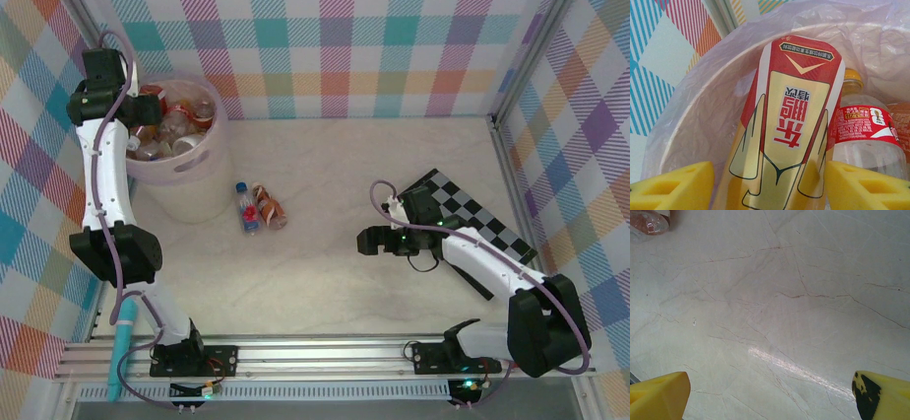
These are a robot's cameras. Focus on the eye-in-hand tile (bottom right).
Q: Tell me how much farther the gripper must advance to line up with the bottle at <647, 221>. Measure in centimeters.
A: 19.6 centimeters
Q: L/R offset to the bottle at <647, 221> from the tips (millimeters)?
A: left by 166 millimeters
